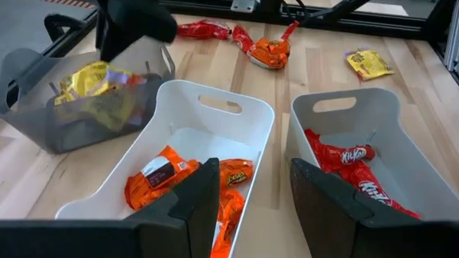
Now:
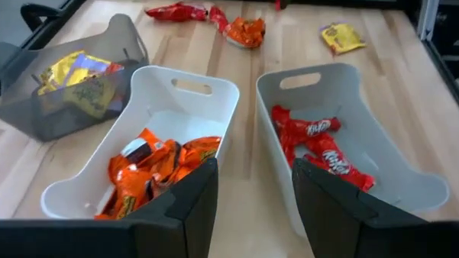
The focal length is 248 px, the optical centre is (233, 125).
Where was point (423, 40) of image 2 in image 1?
[451, 71]
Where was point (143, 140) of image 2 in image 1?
[166, 159]
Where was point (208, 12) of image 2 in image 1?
[231, 31]
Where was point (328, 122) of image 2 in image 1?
[363, 150]
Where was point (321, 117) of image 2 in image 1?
[353, 144]
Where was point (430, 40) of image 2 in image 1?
[458, 71]
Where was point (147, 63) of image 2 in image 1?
[174, 77]
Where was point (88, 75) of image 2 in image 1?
[108, 86]
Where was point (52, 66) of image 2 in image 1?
[72, 75]
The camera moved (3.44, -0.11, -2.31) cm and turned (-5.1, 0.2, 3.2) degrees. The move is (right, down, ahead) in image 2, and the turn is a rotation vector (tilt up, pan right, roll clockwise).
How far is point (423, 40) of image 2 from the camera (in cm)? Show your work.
Match in image 1: (451, 71)
Lens distortion: small
With the camera's turn undone = (451, 71) rotated by (5.1, -0.2, -3.2) degrees = (451, 35)
Disparity in x = 451 - 423 = 28 px
Pixels from centre = 451 - 233 = 218 px
Depth = (focal length · move right - pixels from centre · move ahead) / disparity = (248 · 3.44 - 218 · (-2.31)) / 28 = (853.12 - (-503.58)) / 28 = 1356.7 / 28 = 48.5 cm
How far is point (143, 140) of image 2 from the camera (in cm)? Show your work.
Match in image 1: (166, 159)
Lens distortion: small
With the camera's turn undone = (166, 159) rotated by (5.1, -0.2, -3.2) degrees = (167, 140)
Disparity in x = 167 - 143 = 24 px
Pixels from centre = 167 - 233 = -66 px
Depth = (focal length · move right - pixels from centre · move ahead) / disparity = (248 · 3.44 - (-66) · (-2.31)) / 24 = (853.12 - 152.46) / 24 = 700.66 / 24 = 29.2 cm
